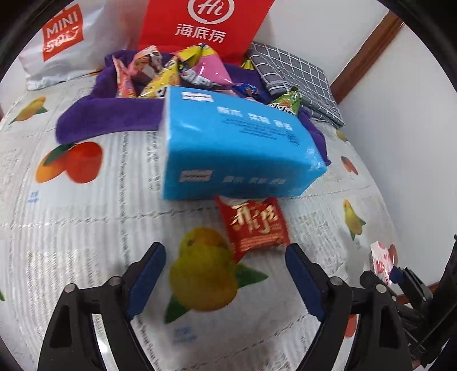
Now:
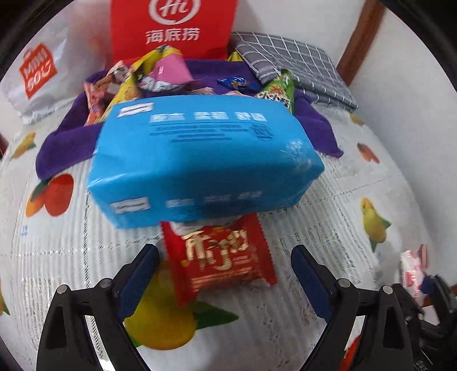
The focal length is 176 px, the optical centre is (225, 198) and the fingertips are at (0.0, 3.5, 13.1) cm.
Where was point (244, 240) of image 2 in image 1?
[275, 213]
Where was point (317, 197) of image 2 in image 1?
[312, 193]
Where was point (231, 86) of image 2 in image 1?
[245, 92]
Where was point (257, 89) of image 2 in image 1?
[266, 99]
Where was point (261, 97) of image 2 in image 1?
[272, 107]
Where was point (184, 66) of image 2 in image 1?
[223, 68]
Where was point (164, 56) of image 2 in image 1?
[206, 54]
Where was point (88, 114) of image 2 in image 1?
[119, 89]
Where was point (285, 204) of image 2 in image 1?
[294, 193]
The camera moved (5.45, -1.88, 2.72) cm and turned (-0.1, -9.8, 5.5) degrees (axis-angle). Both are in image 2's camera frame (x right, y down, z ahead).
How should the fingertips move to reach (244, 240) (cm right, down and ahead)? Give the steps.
In image 1: (275, 213)
Lens distortion: small
With the camera's turn undone = (275, 213) rotated by (0.1, 9.8, -5.5) degrees = (311, 207)
Parallax in x = 311 − 244 = 67 px
Pixels from centre = 311 − 225 = 86 px
Depth = (focal length × move right − pixels from centre × move ahead) / parallax = (176 × 5.45 − 86 × 2.72) / 67 = (959.2 − 233.92) / 67 = 725.28 / 67 = 10.8 cm
Right of the camera = (x − centre x) × depth / focal length = (244 − 225) × 10.8 / 176 = 1.2 cm
Down from the camera = (y − centre y) × depth / focal length = (240 − 198) × 10.8 / 176 = 2.6 cm
Offset = (right, down, depth) − fingertips = (1.2, 2.6, 10.8) − (0.0, 3.5, 13.1) = (1.2, -0.9, -2.3) cm
Between the fingers? maybe
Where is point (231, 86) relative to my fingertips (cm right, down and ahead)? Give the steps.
In image 1: (245, 92)
Lens distortion: significant, but it mostly cancels in the depth
With the camera's turn undone = (245, 92) rotated by (0.1, 9.8, -5.5) degrees = (266, 85)
Parallax in x = 266 − 231 = 35 px
Pixels from centre = 266 − 225 = 41 px
Depth = (focal length × move right − pixels from centre × move ahead) / parallax = (176 × 5.45 − 41 × 2.72) / 35 = (959.2 − 111.52) / 35 = 847.68 / 35 = 24.2 cm
Right of the camera ≈ 0.9 cm
Down from the camera ≈ -18.0 cm
Offset = (right, down, depth) − fingertips = (0.9, -18.0, 24.2) − (0.0, 3.5, 13.1) = (0.9, -21.5, 11.1) cm
Between the fingers? no
